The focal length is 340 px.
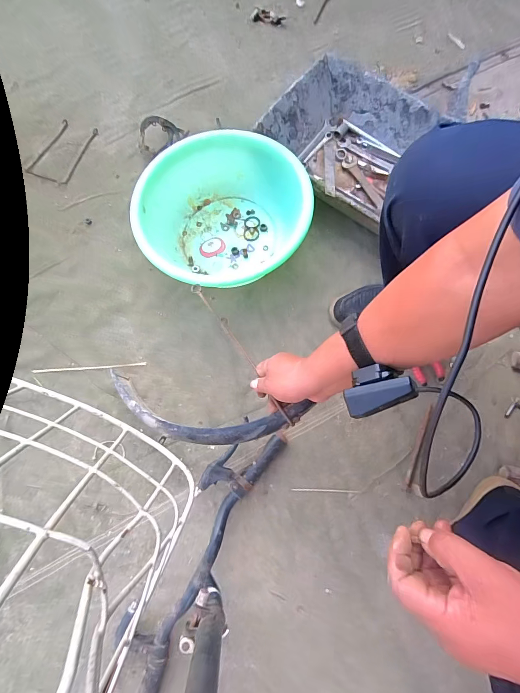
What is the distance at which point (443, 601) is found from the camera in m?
0.249

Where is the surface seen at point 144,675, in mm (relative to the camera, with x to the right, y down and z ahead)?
(-185, 525, 542)

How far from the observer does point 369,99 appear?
79.0cm

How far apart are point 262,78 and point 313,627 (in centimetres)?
123.7

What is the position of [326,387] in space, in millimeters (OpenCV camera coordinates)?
(81, 50, 415)

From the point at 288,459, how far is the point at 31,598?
499 mm

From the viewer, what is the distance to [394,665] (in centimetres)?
56.5

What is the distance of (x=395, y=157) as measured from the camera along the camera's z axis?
800mm

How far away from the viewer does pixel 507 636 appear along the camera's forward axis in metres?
0.216

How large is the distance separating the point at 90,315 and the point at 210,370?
0.288 metres

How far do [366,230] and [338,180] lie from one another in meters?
0.145

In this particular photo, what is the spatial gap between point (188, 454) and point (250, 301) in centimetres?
34.4

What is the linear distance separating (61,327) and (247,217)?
0.470m

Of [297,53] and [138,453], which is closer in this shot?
[138,453]

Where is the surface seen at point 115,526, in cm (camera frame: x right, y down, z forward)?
(-26.3, 32.9, 62.0)

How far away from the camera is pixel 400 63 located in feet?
2.956

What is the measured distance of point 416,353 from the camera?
324 mm

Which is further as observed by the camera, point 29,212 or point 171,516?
point 29,212

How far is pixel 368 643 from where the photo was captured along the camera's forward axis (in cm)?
57.1

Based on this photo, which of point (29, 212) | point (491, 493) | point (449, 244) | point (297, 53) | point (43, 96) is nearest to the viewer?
point (449, 244)

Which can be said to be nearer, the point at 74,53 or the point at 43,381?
the point at 43,381

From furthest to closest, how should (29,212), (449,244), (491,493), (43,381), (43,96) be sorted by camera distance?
(43,96) > (29,212) > (43,381) > (491,493) > (449,244)

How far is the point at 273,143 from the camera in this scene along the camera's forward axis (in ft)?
2.310
